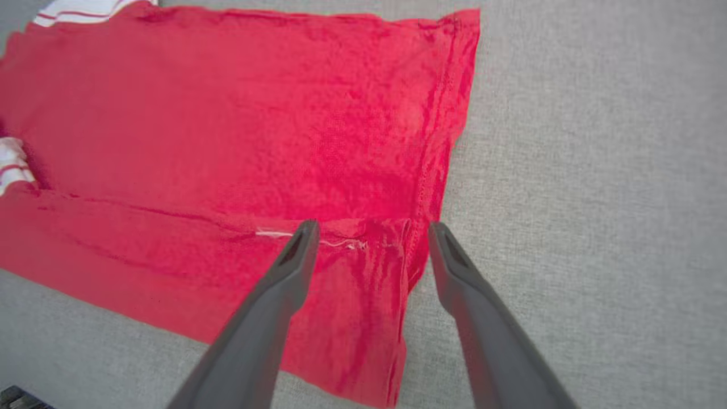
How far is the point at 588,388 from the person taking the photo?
128mm

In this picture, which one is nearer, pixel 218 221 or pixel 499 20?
pixel 218 221

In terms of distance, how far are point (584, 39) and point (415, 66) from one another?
12.0 centimetres

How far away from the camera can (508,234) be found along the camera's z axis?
0.495 feet

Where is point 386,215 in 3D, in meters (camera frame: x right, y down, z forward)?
(0.014, 0.007, 0.160)

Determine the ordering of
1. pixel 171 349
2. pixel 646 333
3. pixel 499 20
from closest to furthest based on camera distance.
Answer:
pixel 646 333, pixel 171 349, pixel 499 20

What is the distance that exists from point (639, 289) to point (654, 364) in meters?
0.036

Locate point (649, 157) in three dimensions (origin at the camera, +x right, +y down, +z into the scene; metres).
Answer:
(0.167, -0.026, 0.154)

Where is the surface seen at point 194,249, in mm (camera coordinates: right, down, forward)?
(-102, 29, 170)

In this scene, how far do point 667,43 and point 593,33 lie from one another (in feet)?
0.169

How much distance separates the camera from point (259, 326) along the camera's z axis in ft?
0.212

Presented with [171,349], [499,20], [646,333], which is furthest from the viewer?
[499,20]

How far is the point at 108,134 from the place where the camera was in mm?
208

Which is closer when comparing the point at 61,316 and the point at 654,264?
the point at 654,264

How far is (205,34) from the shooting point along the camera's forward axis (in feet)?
0.740

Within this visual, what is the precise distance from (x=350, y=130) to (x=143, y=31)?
0.735ft

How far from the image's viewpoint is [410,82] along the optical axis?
0.182m

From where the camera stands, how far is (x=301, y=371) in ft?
0.488

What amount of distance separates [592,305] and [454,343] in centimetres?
7.2

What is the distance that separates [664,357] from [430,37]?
8.78 inches

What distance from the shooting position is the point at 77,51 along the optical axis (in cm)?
24.7

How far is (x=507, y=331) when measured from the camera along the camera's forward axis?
0.063 meters
